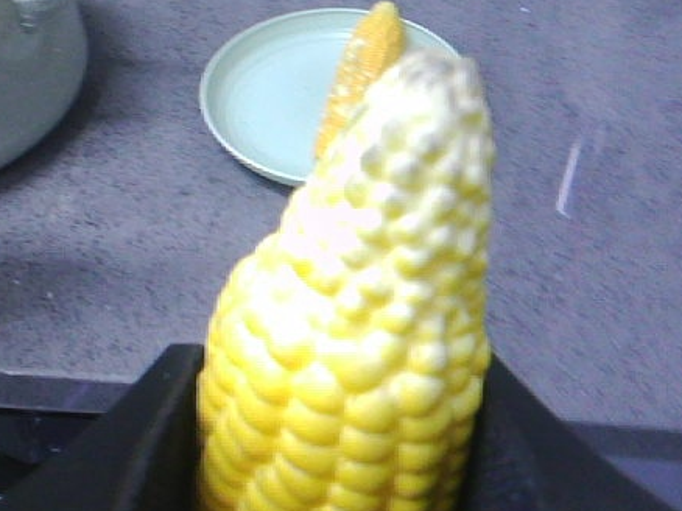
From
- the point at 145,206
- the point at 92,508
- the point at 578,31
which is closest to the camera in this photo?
the point at 92,508

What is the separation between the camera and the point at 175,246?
0.50m

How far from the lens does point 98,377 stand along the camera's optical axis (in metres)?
0.44

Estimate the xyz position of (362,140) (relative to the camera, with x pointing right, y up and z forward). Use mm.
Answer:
(3, 14, 91)

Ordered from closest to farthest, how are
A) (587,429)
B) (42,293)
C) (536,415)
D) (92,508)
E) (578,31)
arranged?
(92,508), (536,415), (587,429), (42,293), (578,31)

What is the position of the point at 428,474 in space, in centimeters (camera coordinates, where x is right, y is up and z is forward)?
(1.1, -2.7, 9.9)

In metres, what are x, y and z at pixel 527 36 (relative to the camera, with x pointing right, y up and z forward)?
(0.157, 0.185, 0.641)

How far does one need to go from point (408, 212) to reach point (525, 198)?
1.484ft

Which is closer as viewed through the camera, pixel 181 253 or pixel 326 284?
pixel 326 284

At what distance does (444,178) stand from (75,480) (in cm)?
5.1

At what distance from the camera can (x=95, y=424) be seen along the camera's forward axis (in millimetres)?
90

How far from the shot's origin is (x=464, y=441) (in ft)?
0.33

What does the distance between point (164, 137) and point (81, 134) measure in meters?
0.06

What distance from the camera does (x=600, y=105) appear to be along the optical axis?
1.928ft

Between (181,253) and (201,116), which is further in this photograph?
(201,116)

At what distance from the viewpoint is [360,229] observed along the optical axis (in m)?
0.09

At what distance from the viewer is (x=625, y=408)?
1.400ft

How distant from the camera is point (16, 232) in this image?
1.646ft

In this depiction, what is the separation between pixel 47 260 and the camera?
488mm

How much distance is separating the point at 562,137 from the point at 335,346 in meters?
0.51

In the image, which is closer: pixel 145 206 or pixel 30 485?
pixel 30 485

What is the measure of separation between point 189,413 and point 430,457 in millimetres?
31

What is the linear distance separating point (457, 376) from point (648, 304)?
1.344 ft
